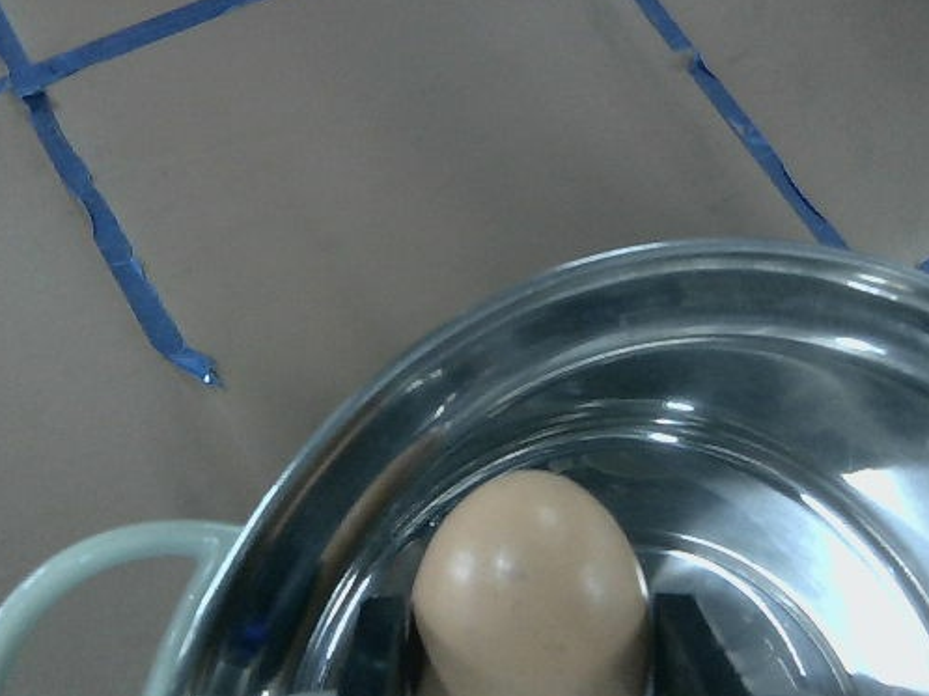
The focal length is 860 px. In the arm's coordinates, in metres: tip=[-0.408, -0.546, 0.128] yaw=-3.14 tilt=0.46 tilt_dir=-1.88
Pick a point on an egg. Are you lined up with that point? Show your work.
Egg: at (532, 616)
Going straight down, the gripper lands at: (527, 648)
Error right in the picture ~ -0.004 m
Error up in the picture ~ 0.005 m
Picture right, in the arm's axes = (cos(yaw), sin(yaw)) = (cos(-3.14), sin(-3.14)) = (-1.000, -0.002)
Picture up, in the arm's axes = (-sin(yaw), cos(yaw)) = (0.002, -1.000)
Move = error right * picture right + error up * picture up = -0.004 * (-1.000, -0.002) + 0.005 * (0.002, -1.000) = (0.004, -0.005) m
New position = tip + move = (-0.408, -0.546) + (0.004, -0.005) = (-0.404, -0.551) m
Length of the move = sqrt(0.004**2 + (-0.005)**2) = 0.006 m
Lined up (within 0.02 m)? 0.006 < 0.02, so yes
